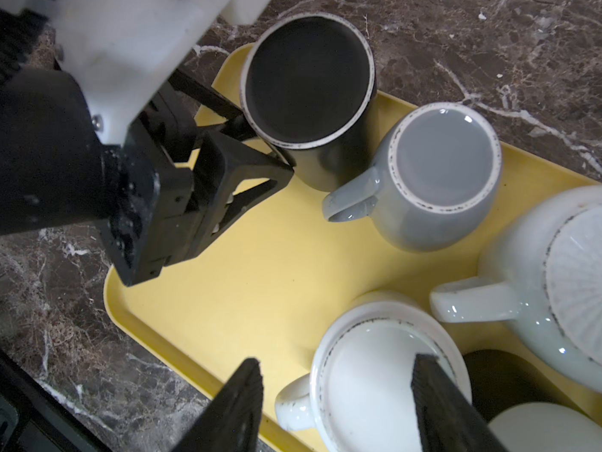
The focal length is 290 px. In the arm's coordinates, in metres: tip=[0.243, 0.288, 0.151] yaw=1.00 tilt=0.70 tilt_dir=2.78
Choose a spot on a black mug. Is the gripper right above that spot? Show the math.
Black mug: pixel (305, 83)
Where the gripper would land: (354, 336)
Error right in the image ≈ -0.024 m
Error up in the image ≈ 0.128 m
Image right, in the arm's axes = (cos(yaw), sin(yaw)) = (cos(1.00), sin(1.00)) = (0.540, 0.841)
Image up, in the arm's axes = (-sin(yaw), cos(yaw)) = (-0.841, 0.540)
Move = error right × image right + error up × image up = -0.024 × (0.540, 0.841) + 0.128 × (-0.841, 0.540) = (-0.121, 0.049) m
New position = tip + move = (0.243, 0.288) + (-0.121, 0.049) = (0.122, 0.337) m
Distance to move = √((-0.121)² + 0.049²) = 0.131 m
Lined up (within 0.02 m)? 0.131 ≥ 0.02, so no
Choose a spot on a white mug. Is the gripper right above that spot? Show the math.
White mug: pixel (372, 397)
Where the gripper would land: (354, 336)
Error right in the image ≈ 0.008 m
Error up in the image ≈ -0.028 m
Image right, in the arm's axes = (cos(yaw), sin(yaw)) = (cos(1.00), sin(1.00)) = (0.540, 0.841)
Image up, in the arm's axes = (-sin(yaw), cos(yaw)) = (-0.841, 0.540)
Move = error right × image right + error up × image up = 0.008 × (0.540, 0.841) + (-0.028) × (-0.841, 0.540) = (0.028, -0.008) m
New position = tip + move = (0.243, 0.288) + (0.028, -0.008) = (0.271, 0.280) m
Distance to move = √(0.028² + (-0.008)²) = 0.029 m
Lined up (within 0.02 m)? 0.029 ≥ 0.02, so no
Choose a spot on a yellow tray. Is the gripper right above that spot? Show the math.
Yellow tray: pixel (276, 273)
Where the gripper would land: (354, 336)
Error right in the image ≈ -0.075 m
Error up in the image ≈ 0.029 m
Image right, in the arm's axes = (cos(yaw), sin(yaw)) = (cos(1.00), sin(1.00)) = (0.540, 0.841)
Image up, in the arm's axes = (-sin(yaw), cos(yaw)) = (-0.841, 0.540)
Move = error right × image right + error up × image up = -0.075 × (0.540, 0.841) + 0.029 × (-0.841, 0.540) = (-0.065, -0.047) m
New position = tip + move = (0.243, 0.288) + (-0.065, -0.047) = (0.178, 0.241) m
Distance to move = √((-0.065)² + (-0.047)²) = 0.080 m
Lined up (within 0.02 m)? 0.080 ≥ 0.02, so no
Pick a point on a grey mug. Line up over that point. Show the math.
Grey mug: pixel (444, 166)
Where the gripper would land: (354, 336)
Error right in the image ≈ 0.047 m
Error up in the image ≈ 0.077 m
Image right, in the arm's axes = (cos(yaw), sin(yaw)) = (cos(1.00), sin(1.00)) = (0.540, 0.841)
Image up, in the arm's axes = (-sin(yaw), cos(yaw)) = (-0.841, 0.540)
Move = error right × image right + error up × image up = 0.047 × (0.540, 0.841) + 0.077 × (-0.841, 0.540) = (-0.039, 0.081) m
New position = tip + move = (0.243, 0.288) + (-0.039, 0.081) = (0.204, 0.369) m
Distance to move = √((-0.039)² + 0.081²) = 0.090 m
Lined up to begin with (within 0.02 m)? 0.090 ≥ 0.02, so no
